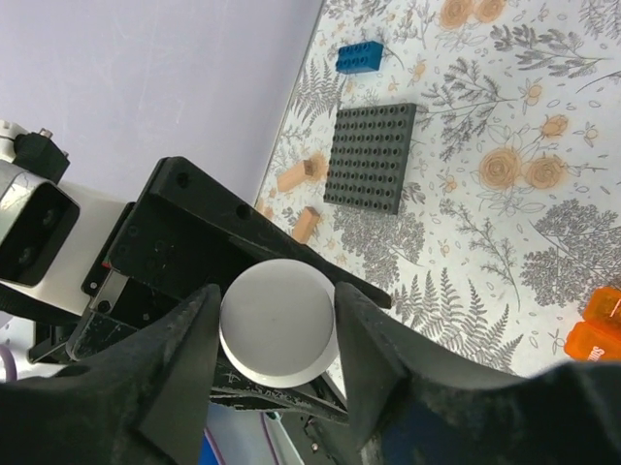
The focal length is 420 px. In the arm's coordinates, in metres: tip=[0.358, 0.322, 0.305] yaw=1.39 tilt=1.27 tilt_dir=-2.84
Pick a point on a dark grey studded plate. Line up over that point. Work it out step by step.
Dark grey studded plate: pixel (374, 156)
Going straight down, the gripper lands at: (277, 288)
Offset right in the image ≈ -0.224 m, after correcting for the viewing angle (in raw pixels, the point is right of the landing spot)
Offset up in the image ≈ 0.163 m
Image right, in the arm's axes = (cos(yaw), sin(yaw)) = (cos(1.39), sin(1.39)) = (0.180, 0.984)
Image up, in the arm's axes = (-sin(yaw), cos(yaw)) = (-0.984, 0.180)
Move = offset right * image right + offset up * image up = -0.224 * (0.180, 0.984) + 0.163 * (-0.984, 0.180) = (-0.201, -0.191) m
Target = tip + move = (0.358, 0.322) + (-0.201, -0.191) = (0.157, 0.131) m
Distance to move = sqrt((-0.201)^2 + (-0.191)^2) = 0.277 m
Lined up already (within 0.02 m)? 0.277 >= 0.02, so no
